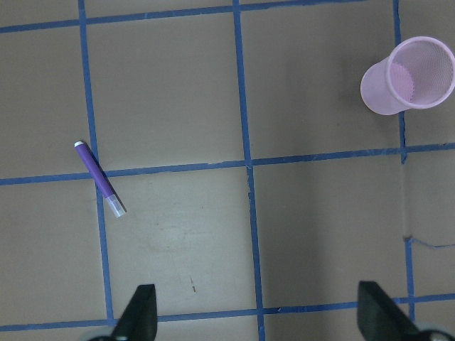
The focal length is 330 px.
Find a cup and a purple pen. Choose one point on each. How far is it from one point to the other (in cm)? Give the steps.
Cup: pixel (407, 75), depth ~ 50.6 cm
Purple pen: pixel (98, 178), depth ~ 52.1 cm
Gap in the image plane ~ 50.5 cm
Depth gap = 52.1 - 50.6 = 1.5 cm
Total distance = sqrt(gap in the image plane**2 + depth gap**2) = sqrt(50.5**2 + 1.5**2) = 50.5 cm
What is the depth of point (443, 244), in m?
0.521
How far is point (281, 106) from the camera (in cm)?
51.7
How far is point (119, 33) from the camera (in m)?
0.518
